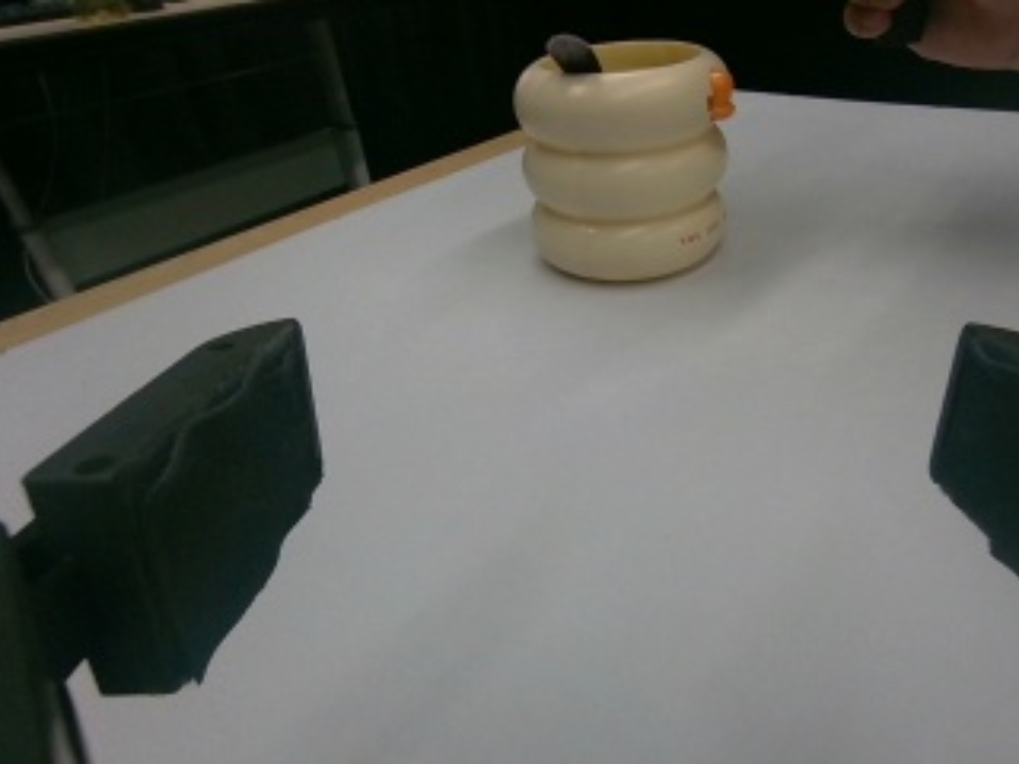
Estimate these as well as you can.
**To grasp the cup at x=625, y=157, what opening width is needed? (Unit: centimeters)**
Best guess: 9.7cm.

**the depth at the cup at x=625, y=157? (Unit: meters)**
Looks like 0.314m.

